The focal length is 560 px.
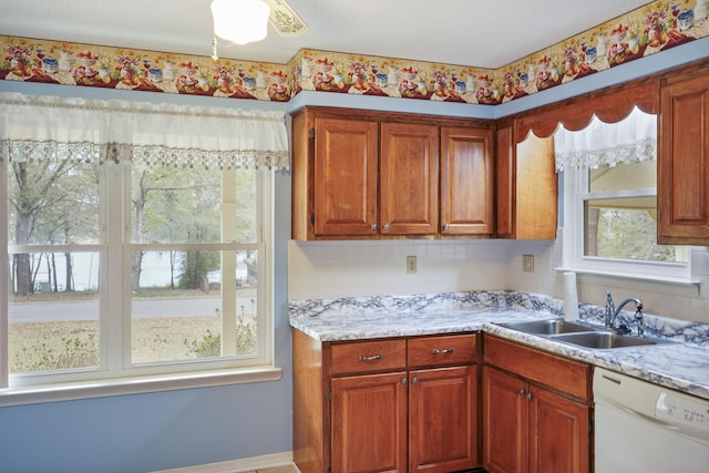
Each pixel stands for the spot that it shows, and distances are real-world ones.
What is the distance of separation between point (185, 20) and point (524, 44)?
176 cm

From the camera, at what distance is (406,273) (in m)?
3.63

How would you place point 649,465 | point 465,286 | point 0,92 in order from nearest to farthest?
point 649,465
point 0,92
point 465,286

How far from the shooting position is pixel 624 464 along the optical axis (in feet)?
7.24

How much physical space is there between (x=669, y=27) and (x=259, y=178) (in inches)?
87.8

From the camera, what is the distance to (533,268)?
3.65 metres

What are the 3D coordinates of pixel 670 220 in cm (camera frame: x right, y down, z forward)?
(134, -7, 239)

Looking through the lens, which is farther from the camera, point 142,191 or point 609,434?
point 142,191

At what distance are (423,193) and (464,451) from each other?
1.47 metres

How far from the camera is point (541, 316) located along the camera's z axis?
11.2ft

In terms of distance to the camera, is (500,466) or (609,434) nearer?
(609,434)

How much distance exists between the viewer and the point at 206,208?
10.9ft

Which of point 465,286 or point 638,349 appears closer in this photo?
point 638,349

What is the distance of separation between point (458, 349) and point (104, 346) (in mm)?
1954

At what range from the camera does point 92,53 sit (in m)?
3.01

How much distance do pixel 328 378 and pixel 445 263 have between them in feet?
4.15

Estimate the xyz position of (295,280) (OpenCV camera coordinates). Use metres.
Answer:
(-0.36, 0.27, 3.40)

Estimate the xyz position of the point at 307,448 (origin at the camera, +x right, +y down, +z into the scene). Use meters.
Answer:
(-0.26, 1.18, 3.14)

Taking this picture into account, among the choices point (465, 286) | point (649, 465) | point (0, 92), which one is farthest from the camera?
point (465, 286)

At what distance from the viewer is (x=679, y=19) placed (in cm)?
236

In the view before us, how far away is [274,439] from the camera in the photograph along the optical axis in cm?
340

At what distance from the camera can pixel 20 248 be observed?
2967 mm

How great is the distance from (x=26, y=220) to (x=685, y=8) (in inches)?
130
